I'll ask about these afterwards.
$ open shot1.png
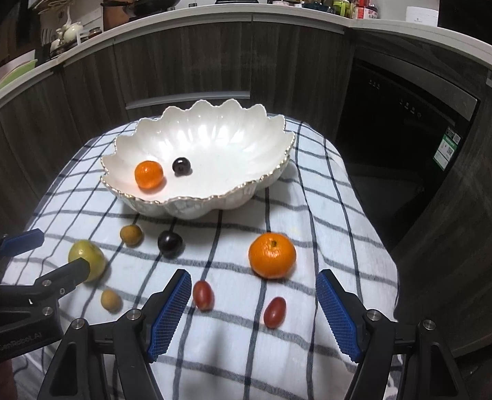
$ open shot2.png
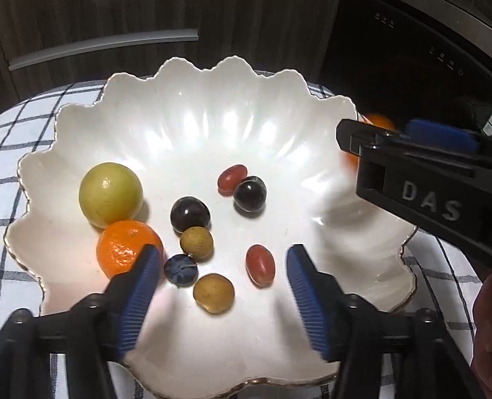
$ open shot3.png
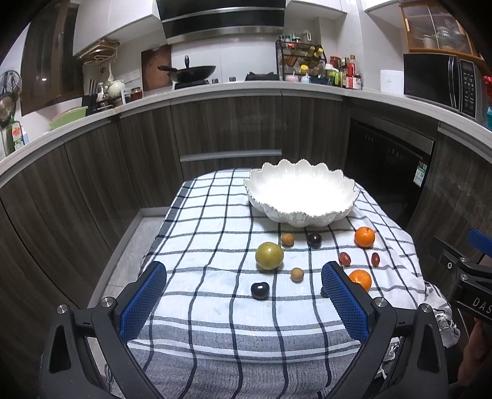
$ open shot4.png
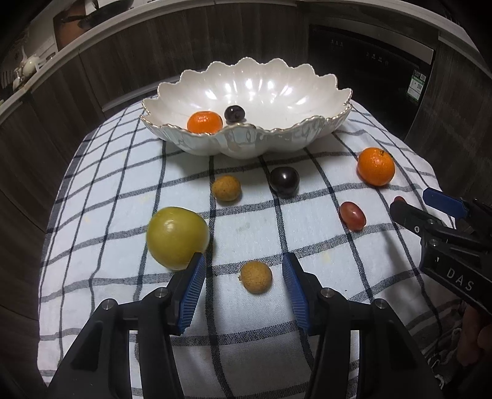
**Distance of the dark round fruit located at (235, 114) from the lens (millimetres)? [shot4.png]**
230

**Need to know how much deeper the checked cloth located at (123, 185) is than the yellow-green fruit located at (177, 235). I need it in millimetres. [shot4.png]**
94

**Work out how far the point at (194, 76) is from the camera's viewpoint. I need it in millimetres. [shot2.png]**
244

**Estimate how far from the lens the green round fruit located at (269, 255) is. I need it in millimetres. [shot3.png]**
294

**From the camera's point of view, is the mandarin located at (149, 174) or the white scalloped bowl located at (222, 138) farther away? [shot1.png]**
white scalloped bowl

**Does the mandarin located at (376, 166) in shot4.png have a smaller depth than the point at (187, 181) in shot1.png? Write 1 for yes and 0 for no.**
1

